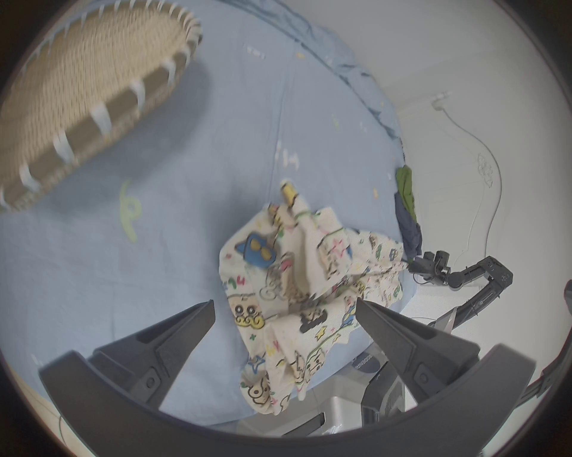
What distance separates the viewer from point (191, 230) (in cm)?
13.0

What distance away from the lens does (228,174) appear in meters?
0.156

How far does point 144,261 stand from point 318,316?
0.185m

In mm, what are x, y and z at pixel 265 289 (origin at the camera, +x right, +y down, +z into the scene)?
(-21, 64, 157)

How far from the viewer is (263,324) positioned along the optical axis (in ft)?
0.505

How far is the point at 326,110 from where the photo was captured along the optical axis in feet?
1.006

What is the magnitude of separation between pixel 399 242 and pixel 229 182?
0.575 metres

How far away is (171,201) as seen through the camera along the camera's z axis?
0.120 metres

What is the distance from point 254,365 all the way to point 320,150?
0.348 m

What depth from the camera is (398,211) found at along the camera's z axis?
536mm

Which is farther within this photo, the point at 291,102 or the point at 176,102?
the point at 291,102

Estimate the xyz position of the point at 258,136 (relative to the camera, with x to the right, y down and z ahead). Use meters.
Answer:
(-0.035, -0.121, 0.182)

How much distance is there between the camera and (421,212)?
2.724ft

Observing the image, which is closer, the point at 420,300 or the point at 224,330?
the point at 224,330

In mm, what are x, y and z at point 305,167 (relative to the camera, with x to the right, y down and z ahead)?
(31, -95, 232)

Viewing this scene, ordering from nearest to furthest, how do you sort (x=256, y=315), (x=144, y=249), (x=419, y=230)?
(x=144, y=249) → (x=256, y=315) → (x=419, y=230)

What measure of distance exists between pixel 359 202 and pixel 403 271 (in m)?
0.463

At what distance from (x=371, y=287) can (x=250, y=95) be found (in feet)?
1.297

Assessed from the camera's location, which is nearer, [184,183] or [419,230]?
[184,183]

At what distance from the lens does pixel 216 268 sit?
141mm

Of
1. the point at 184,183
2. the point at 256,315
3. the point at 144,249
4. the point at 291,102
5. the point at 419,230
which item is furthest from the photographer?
the point at 419,230

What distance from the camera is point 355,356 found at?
10.75 inches

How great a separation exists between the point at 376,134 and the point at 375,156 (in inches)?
7.40
